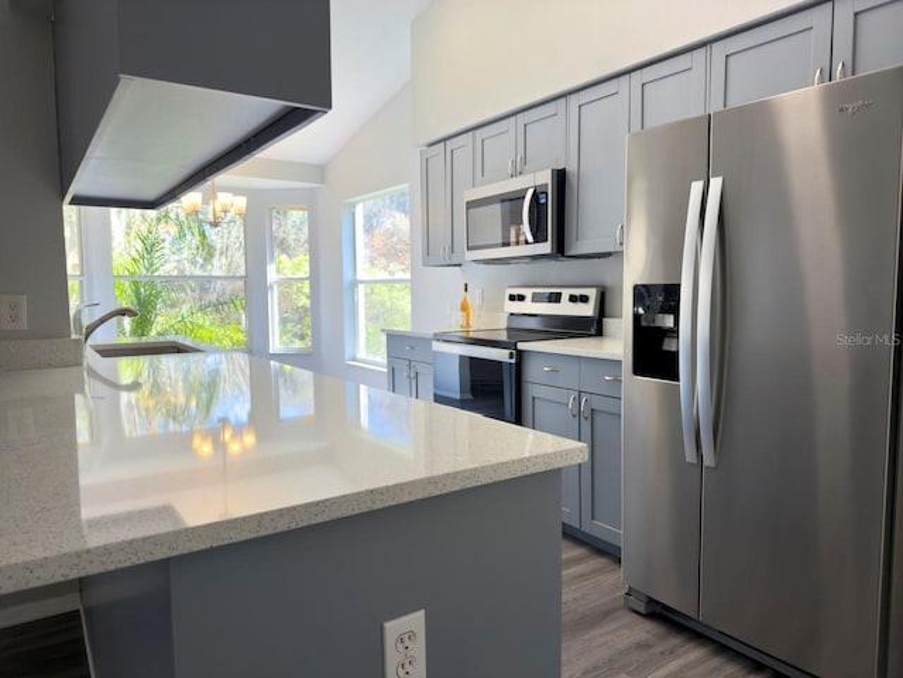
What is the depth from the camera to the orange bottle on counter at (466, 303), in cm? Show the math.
Edges: (465, 282), (467, 329)
True size across the line of sight ≈ 30.4 cm
Size in the image = sqrt((467 - 465)^2 + (329 - 282)^2) = 47 px
Focal length ≈ 640 px
Depth = focal length * true size / size in the image = 640 * 30.4 / 47 = 414.0 cm
